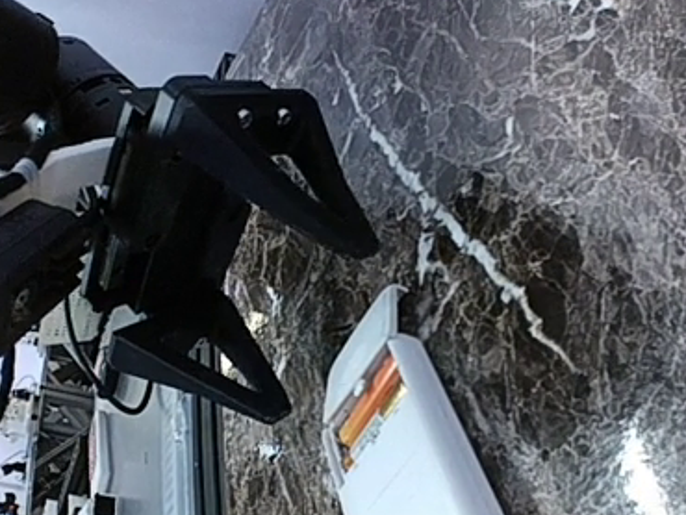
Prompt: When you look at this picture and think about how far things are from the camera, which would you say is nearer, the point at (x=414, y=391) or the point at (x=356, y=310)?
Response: The point at (x=414, y=391).

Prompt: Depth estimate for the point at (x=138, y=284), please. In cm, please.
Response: 27 centimeters.

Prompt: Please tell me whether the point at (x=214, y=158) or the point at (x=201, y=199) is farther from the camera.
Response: The point at (x=201, y=199).

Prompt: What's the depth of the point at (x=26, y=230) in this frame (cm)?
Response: 19 centimeters.

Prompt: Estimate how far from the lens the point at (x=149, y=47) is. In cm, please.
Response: 67 centimeters.

